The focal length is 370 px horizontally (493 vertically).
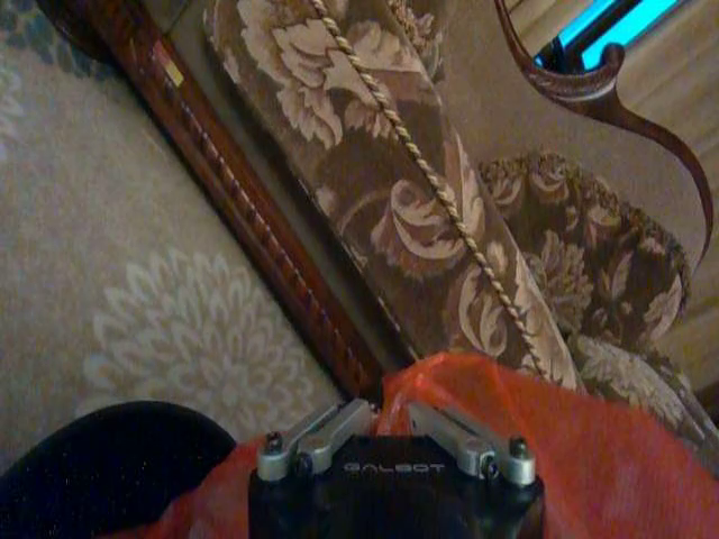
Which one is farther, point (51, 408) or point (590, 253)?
point (590, 253)

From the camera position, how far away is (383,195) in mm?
549

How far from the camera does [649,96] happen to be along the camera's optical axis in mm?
1786

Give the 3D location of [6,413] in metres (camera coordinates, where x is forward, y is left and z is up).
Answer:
(0.400, 0.392, -0.116)

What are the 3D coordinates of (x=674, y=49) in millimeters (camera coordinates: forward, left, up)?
(1720, -1468, 789)

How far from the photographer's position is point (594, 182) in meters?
1.209

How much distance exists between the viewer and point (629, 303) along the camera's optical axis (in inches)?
49.69

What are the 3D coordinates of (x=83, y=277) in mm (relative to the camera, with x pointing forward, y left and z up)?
(515, 397, -6)

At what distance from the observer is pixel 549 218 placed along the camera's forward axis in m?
1.156

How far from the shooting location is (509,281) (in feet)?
1.986

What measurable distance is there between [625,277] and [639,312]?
0.421 ft

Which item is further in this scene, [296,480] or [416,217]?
[416,217]

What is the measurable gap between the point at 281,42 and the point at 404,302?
340 mm

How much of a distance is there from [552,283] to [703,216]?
29.76 inches

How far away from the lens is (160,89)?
61.4 centimetres

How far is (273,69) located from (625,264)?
1.256 meters

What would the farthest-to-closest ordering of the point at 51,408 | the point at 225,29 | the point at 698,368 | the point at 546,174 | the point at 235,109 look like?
1. the point at 698,368
2. the point at 546,174
3. the point at 235,109
4. the point at 225,29
5. the point at 51,408

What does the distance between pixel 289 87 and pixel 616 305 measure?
49.70 inches

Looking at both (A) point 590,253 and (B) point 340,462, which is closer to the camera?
(B) point 340,462

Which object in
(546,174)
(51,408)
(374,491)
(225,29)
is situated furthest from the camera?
(546,174)

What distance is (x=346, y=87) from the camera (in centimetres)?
50.8

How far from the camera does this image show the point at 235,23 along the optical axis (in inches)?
19.38

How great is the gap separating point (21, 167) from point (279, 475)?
60.7cm
